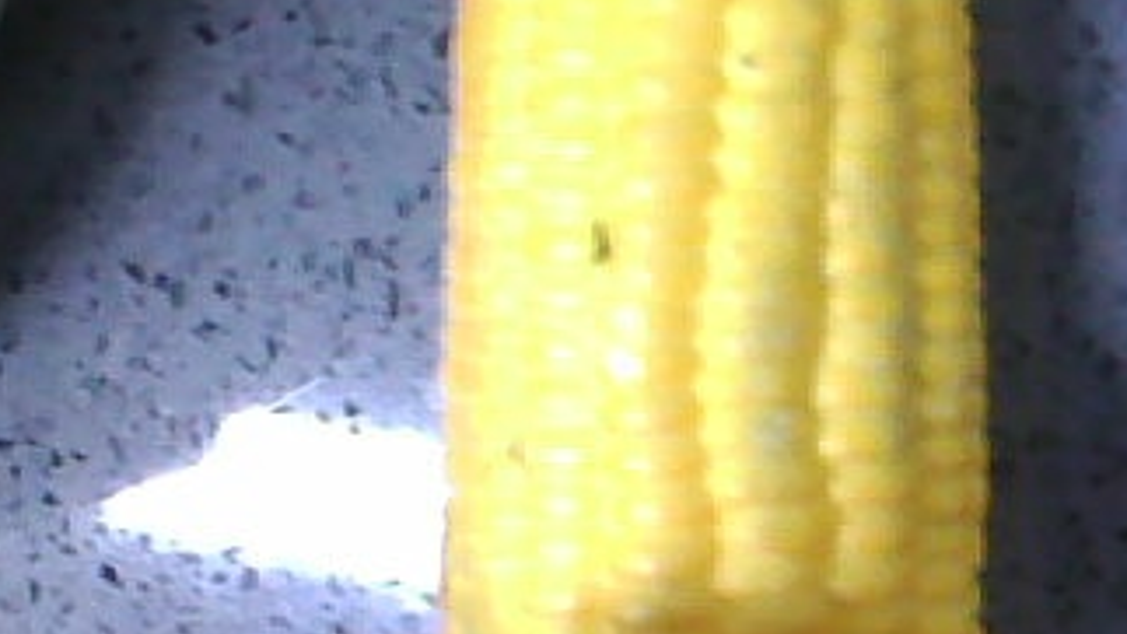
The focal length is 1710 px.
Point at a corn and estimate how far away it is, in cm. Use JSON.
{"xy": [712, 348], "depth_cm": 12.7}
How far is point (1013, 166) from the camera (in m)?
0.166
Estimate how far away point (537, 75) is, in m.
0.131
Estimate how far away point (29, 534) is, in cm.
19.1
